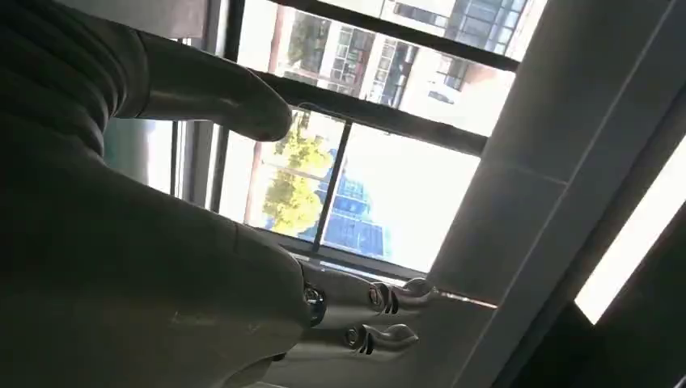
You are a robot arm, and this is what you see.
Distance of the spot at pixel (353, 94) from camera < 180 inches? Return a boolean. True
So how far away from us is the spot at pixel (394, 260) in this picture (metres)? 3.220 metres
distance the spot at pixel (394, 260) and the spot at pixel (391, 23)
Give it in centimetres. 197.5 centimetres
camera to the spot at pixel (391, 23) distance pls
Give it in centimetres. 248.6 centimetres
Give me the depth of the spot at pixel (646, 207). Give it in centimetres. 171.1 centimetres
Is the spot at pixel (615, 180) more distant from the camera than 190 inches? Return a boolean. False
